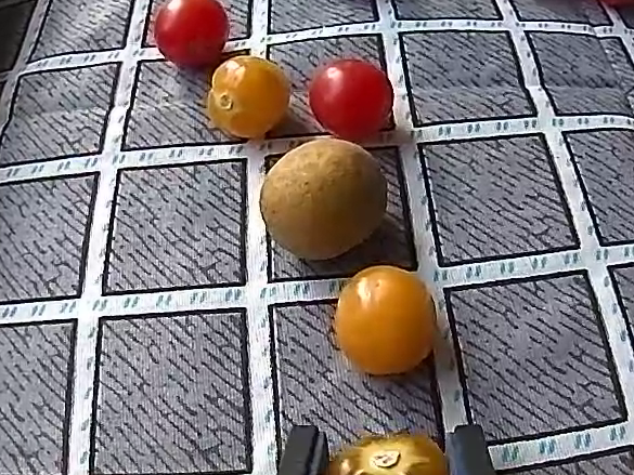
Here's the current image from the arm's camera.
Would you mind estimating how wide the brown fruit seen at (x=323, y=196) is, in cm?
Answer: 2.7 cm
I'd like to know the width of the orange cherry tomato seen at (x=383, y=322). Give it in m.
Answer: 0.020 m
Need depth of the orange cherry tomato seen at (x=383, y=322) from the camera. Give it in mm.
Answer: 128 mm
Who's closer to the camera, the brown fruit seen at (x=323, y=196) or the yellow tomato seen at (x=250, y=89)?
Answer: The brown fruit
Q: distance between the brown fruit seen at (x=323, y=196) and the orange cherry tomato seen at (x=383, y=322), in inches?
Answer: 1.1 in
